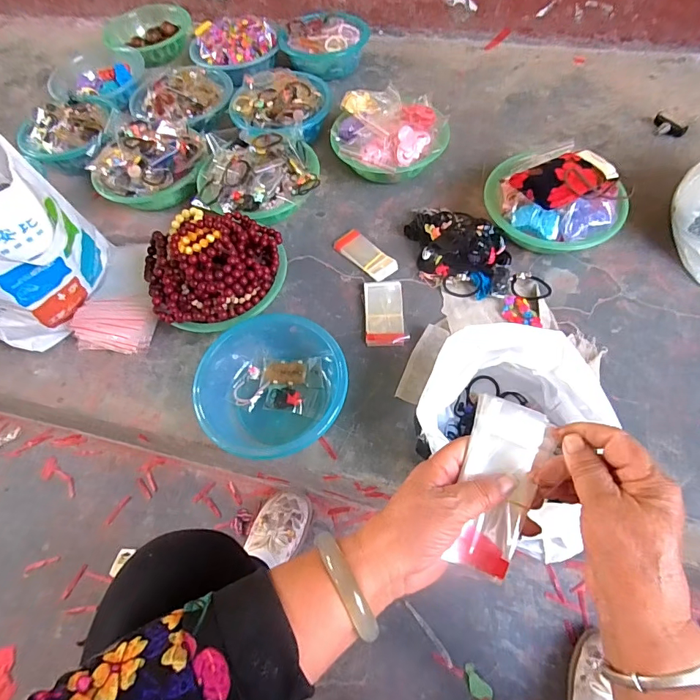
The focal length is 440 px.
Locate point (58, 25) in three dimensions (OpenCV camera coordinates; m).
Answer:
(-0.909, -1.012, 1.359)

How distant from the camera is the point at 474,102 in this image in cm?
104.7

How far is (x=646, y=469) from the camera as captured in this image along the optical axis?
10.98 inches

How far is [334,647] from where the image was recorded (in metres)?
0.28

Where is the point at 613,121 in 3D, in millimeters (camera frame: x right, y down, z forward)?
(595, -514, 983)

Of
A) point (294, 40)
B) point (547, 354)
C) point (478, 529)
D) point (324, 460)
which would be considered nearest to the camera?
point (478, 529)

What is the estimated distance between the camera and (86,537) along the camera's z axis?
0.82 m

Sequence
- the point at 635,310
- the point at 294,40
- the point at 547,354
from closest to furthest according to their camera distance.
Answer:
the point at 547,354 → the point at 635,310 → the point at 294,40

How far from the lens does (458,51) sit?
1.17m

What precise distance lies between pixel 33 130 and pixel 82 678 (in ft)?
3.64

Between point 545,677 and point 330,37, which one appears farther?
point 330,37

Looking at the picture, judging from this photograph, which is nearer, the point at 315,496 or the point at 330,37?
the point at 315,496

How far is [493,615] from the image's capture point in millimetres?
704

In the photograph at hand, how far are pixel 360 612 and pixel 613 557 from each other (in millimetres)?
158

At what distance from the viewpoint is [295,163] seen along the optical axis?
0.86 m

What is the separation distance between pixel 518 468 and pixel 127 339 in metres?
0.66

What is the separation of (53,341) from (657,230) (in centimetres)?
114.1

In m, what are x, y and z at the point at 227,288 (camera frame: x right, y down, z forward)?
(-0.192, -0.097, 0.684)

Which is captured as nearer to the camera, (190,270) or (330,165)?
(190,270)

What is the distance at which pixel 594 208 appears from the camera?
2.382ft

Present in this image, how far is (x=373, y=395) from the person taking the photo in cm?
70.2

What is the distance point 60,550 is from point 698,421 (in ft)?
3.62

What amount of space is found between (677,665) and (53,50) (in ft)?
6.36
